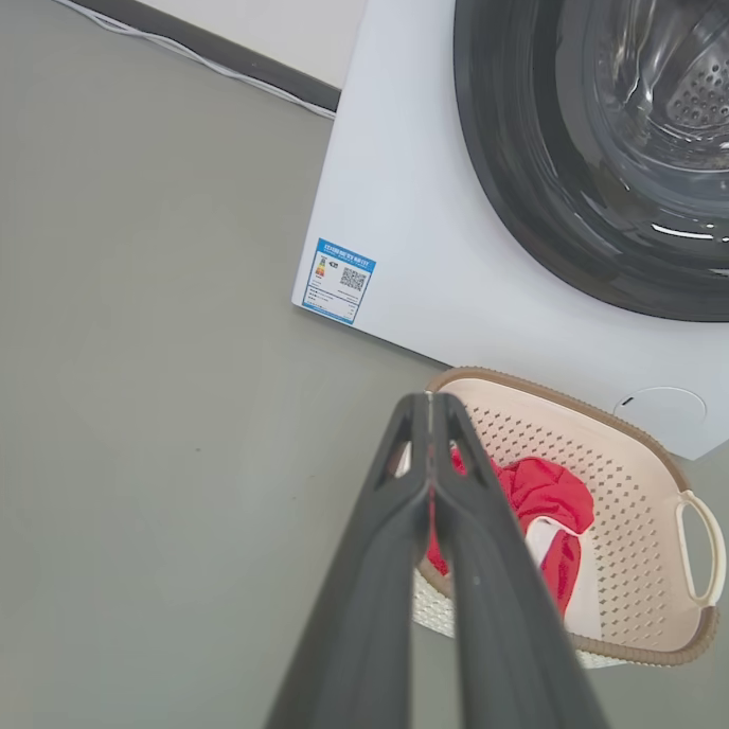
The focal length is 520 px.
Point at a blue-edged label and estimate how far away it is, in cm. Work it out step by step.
Location: (342, 269)
Opposite edges: (309, 271), (364, 293)
Apparent size = √((364 - 309)² + (293 - 271)²) = 59 px
Real size ≈ 7.7 cm
Depth = focal length × real size / apparent size = 520 × 7.7 / 59 = 67.9 cm
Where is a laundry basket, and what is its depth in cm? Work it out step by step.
Location: (658, 619)
Opposite edges: (530, 382), (688, 662)
Apparent size = √((688 - 530)² + (662 - 382)²) = 322 px
Real size ≈ 29.6 cm
Depth = focal length × real size / apparent size = 520 × 29.6 / 322 = 47.8 cm
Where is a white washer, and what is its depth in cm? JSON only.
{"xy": [419, 271], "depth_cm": 64.1}
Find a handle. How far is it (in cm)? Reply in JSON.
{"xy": [691, 499], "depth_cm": 54.6}
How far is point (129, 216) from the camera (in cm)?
71.9
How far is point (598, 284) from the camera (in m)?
0.572
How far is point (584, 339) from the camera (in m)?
0.670
